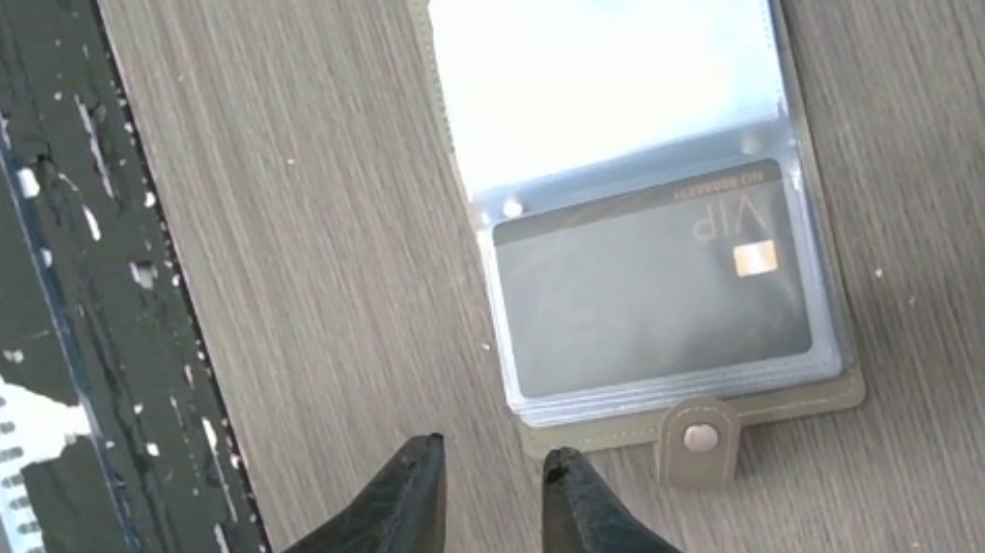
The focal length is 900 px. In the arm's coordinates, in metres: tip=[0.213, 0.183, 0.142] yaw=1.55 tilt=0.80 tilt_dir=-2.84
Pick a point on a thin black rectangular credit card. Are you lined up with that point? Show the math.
Thin black rectangular credit card: at (650, 274)
Where the gripper would land, going straight down: (621, 370)
Gap right in the picture: about 0.007 m
Gap up in the picture: about 0.028 m
Picture right, in the arm's axes = (cos(yaw), sin(yaw)) = (cos(1.55), sin(1.55)) = (0.021, 1.000)
Picture up, in the arm's axes = (-sin(yaw), cos(yaw)) = (-1.000, 0.021)
Move = gap right * picture right + gap up * picture up = 0.007 * (0.021, 1.000) + 0.028 * (-1.000, 0.021) = (-0.028, 0.008) m
Target = tip + move = (0.213, 0.183) + (-0.028, 0.008) = (0.185, 0.191) m
Distance to move = sqrt((-0.028)^2 + 0.008^2) = 0.029 m
Lined up (within 0.02 m)? 0.029 >= 0.02, so no
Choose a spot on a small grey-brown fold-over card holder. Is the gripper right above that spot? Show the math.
Small grey-brown fold-over card holder: at (618, 108)
Where the gripper would land, going straight down: (621, 370)
Gap right in the picture: about -0.002 m
Gap up in the picture: about 0.074 m
Picture right, in the arm's axes = (cos(yaw), sin(yaw)) = (cos(1.55), sin(1.55)) = (0.021, 1.000)
Picture up, in the arm's axes = (-sin(yaw), cos(yaw)) = (-1.000, 0.021)
Move = gap right * picture right + gap up * picture up = -0.002 * (0.021, 1.000) + 0.074 * (-1.000, 0.021) = (-0.074, 0.000) m
Target = tip + move = (0.213, 0.183) + (-0.074, 0.000) = (0.139, 0.183) m
Distance to move = sqrt((-0.074)^2 + 0.000^2) = 0.074 m
Lined up (within 0.02 m)? 0.074 >= 0.02, so no
